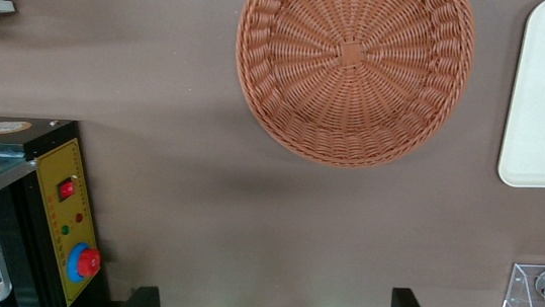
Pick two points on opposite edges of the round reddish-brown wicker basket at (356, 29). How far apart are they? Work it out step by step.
True size ~ 28.7 cm
Edge pixels: (237, 44), (472, 44)
Size in pixels = 472 - 237 = 235 px
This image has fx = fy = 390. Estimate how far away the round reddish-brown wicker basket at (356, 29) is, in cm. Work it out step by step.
Depth = focal length * true size / size in pixels = 390 * 28.7 / 235 = 47.6 cm
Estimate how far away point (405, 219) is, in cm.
62.9
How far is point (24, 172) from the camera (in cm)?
46.4
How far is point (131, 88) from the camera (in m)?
0.558
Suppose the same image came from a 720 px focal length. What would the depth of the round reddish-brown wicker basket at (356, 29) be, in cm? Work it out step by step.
Depth = focal length * true size / size in pixels = 720 * 28.7 / 235 = 87.9 cm
